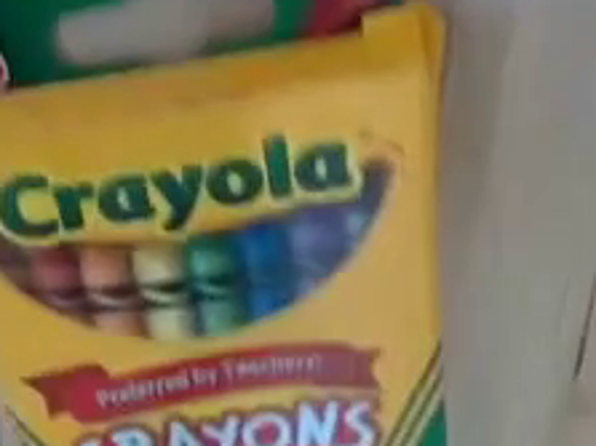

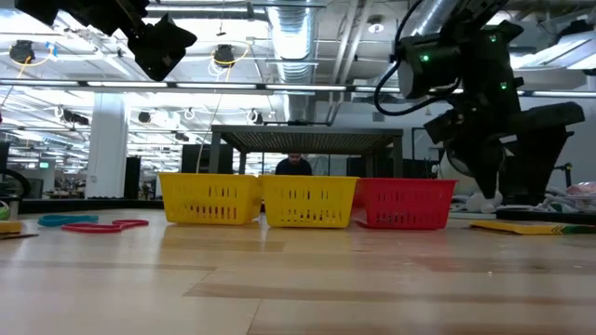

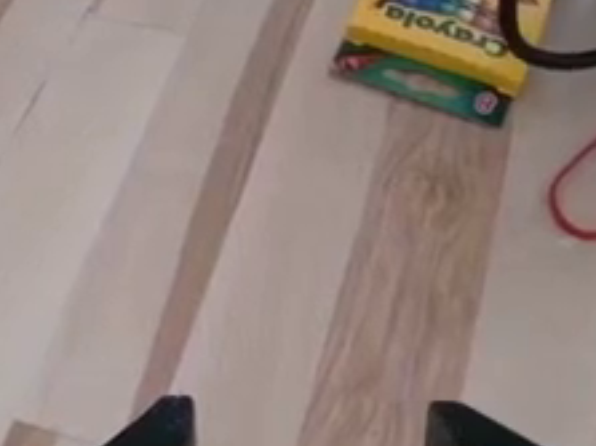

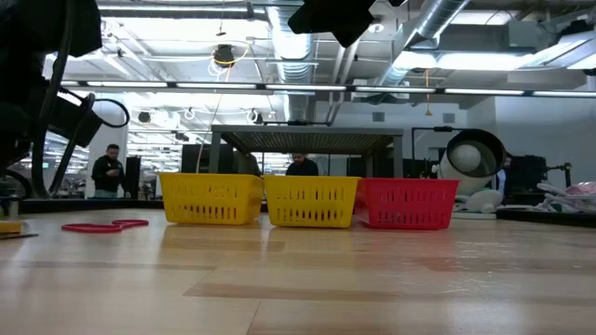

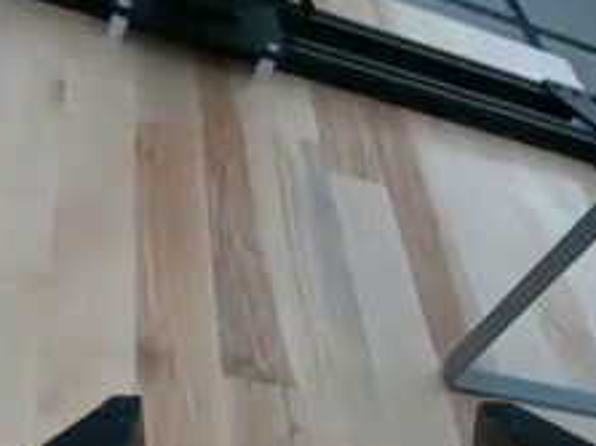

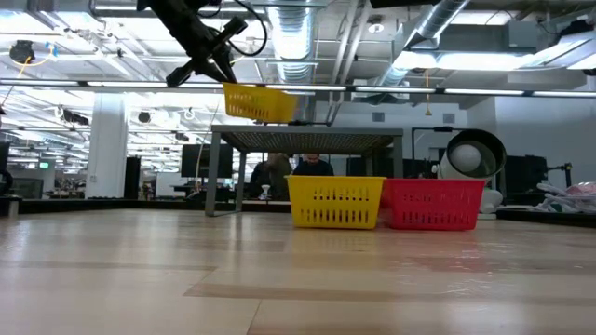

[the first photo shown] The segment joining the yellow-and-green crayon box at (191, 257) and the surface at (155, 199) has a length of 10 mm.
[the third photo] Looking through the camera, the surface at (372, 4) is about 357 mm away.
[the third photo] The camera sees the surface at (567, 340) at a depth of 293 mm.
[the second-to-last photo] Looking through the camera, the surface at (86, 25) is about 582 mm away.
